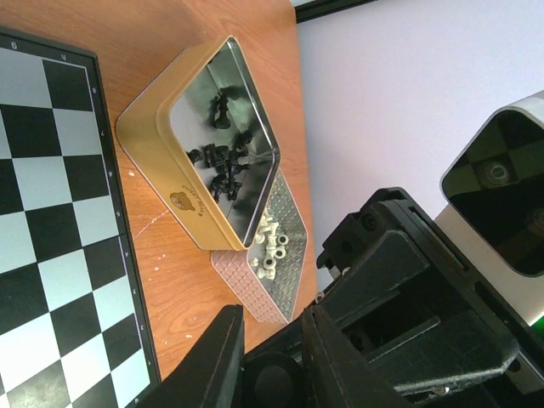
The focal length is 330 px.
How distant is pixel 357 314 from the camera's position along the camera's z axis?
0.347 feet

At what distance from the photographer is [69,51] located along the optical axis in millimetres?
232

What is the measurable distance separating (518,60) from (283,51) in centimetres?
47.8

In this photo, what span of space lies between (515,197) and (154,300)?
0.29 m

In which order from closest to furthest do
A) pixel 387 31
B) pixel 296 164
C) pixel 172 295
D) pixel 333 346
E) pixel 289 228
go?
1. pixel 333 346
2. pixel 172 295
3. pixel 289 228
4. pixel 296 164
5. pixel 387 31

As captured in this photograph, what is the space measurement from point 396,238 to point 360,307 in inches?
1.27

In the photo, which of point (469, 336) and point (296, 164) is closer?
point (469, 336)

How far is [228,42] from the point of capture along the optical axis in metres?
0.38

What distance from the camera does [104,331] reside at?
0.794ft

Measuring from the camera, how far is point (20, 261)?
0.19 metres

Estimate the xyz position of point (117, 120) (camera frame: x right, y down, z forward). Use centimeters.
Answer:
(-13.1, -7.3, 28.6)

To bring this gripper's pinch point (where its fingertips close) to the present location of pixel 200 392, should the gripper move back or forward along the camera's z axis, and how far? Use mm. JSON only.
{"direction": "back", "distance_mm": 41}

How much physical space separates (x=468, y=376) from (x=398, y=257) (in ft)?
0.14

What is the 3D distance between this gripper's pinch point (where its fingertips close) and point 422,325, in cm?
5.1

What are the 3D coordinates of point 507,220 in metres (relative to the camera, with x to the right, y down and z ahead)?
(0.075, 0.005, 0.104)

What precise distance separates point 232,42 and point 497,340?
374 millimetres

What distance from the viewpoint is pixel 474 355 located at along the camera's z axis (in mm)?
102

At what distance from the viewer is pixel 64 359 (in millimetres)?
213

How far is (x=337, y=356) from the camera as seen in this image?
0.06m

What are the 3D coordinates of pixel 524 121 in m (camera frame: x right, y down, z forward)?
(0.068, -0.022, 0.088)

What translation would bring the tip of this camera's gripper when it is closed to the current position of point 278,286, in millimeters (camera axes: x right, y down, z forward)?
(13, 96, 444)

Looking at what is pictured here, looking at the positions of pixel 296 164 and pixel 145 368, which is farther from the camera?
pixel 296 164

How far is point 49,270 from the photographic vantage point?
0.685ft

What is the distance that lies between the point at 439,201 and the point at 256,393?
76.1cm

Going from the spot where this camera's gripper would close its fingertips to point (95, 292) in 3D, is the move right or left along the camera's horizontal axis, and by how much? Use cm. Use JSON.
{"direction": "left", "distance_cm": 12.7}

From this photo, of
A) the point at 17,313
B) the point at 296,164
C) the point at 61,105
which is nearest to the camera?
the point at 17,313
